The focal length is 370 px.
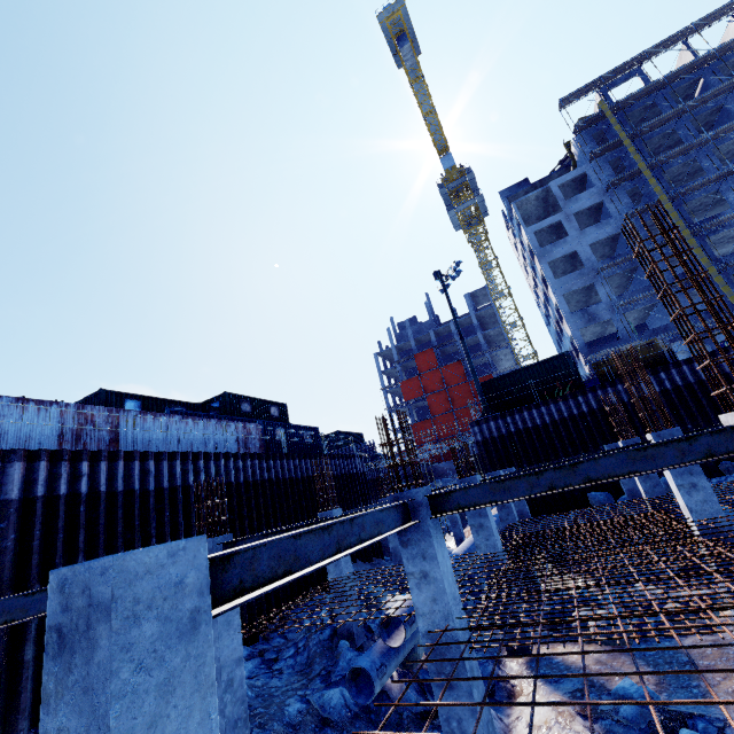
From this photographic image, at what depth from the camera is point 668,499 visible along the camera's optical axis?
1144 cm

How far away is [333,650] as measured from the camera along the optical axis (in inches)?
439

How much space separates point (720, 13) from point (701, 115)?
10034 mm

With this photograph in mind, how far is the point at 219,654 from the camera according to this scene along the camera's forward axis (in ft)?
24.2

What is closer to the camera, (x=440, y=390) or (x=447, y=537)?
(x=447, y=537)

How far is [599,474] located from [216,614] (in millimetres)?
5327

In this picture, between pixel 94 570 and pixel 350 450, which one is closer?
pixel 94 570

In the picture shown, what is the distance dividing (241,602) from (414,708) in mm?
8880

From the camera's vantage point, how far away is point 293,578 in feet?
10.5

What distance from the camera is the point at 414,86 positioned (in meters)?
50.2

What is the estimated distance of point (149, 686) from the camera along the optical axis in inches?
74.7

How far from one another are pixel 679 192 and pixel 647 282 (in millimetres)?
8096

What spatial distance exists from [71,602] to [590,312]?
41480mm

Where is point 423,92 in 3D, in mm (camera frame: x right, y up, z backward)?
(7923, 38334, -51219)

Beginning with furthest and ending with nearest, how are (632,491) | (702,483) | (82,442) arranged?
(632,491), (82,442), (702,483)

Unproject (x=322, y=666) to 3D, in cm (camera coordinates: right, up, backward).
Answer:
(-126, -854, -1045)

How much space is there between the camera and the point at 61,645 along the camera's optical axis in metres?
1.98

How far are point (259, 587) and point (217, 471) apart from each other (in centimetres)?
1296

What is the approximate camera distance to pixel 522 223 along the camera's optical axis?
4078cm

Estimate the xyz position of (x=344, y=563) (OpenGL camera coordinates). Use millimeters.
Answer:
(-733, -6444, -12023)

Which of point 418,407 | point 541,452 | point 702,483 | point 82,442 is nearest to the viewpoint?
point 702,483

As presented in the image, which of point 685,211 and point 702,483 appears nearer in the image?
point 702,483

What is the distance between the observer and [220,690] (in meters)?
7.19
